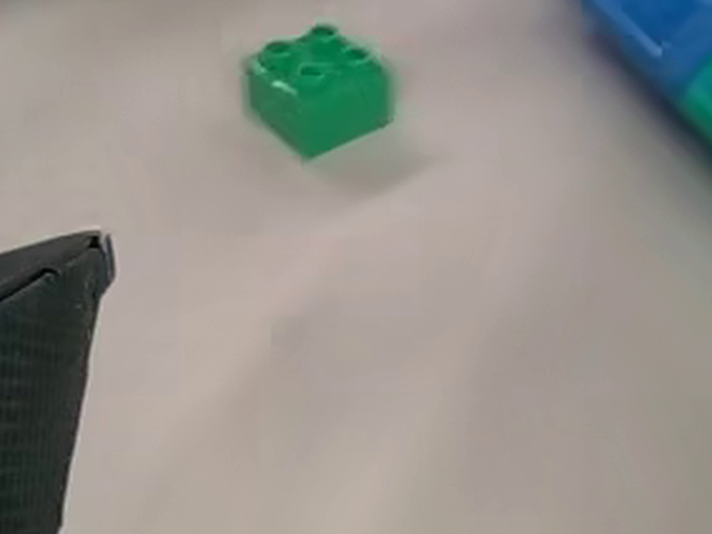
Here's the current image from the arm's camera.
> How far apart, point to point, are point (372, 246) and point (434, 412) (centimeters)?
~5.5 centimeters
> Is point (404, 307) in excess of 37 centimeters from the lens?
no
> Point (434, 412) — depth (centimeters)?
Roughly 21.9 centimeters.
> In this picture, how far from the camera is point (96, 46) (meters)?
0.326 meters, roughly.
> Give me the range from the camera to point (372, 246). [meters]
Maybe 0.258 meters.
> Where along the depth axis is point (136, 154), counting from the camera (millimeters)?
Point (136, 154) sits about 287 millimeters away.
